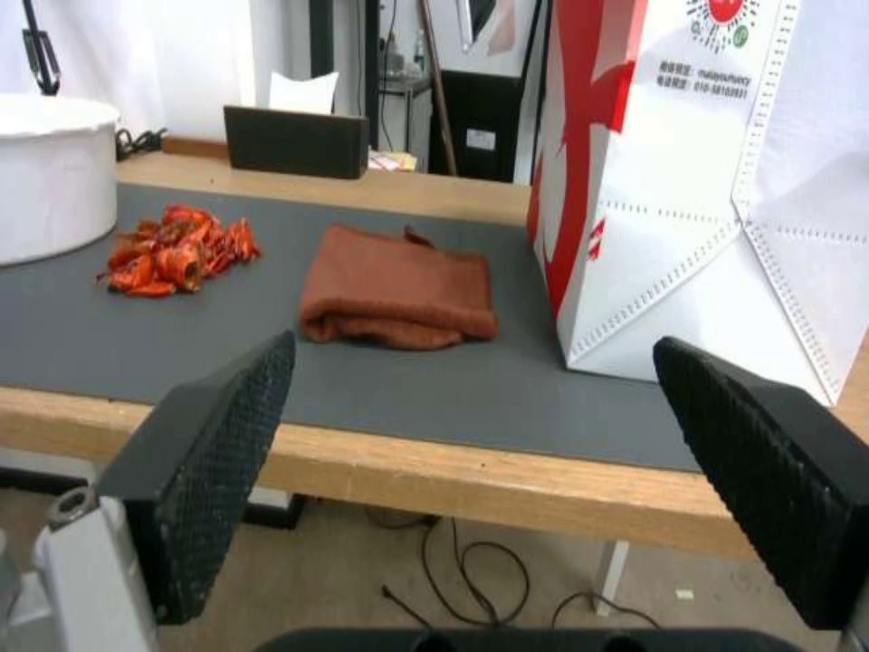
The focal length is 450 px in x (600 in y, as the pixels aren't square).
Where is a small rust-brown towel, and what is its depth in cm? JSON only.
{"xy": [399, 292], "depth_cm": 38.1}
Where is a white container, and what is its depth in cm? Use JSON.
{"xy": [59, 197], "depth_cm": 43.4}
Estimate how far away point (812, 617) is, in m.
0.079
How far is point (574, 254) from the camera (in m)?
0.345
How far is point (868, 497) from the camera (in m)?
0.071
